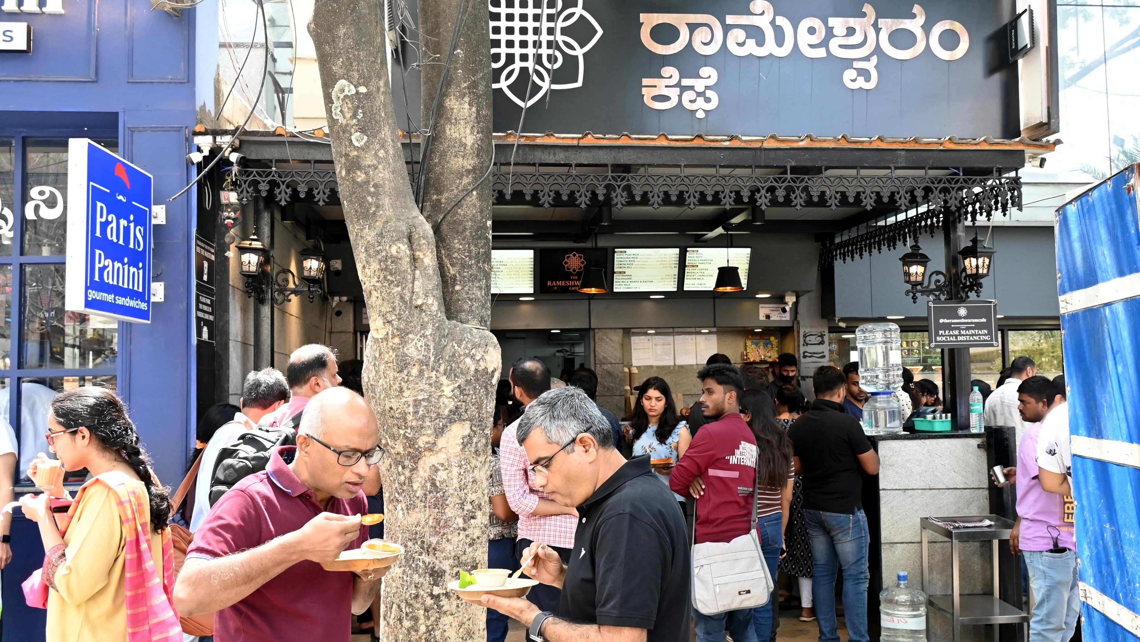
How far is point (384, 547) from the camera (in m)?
2.379
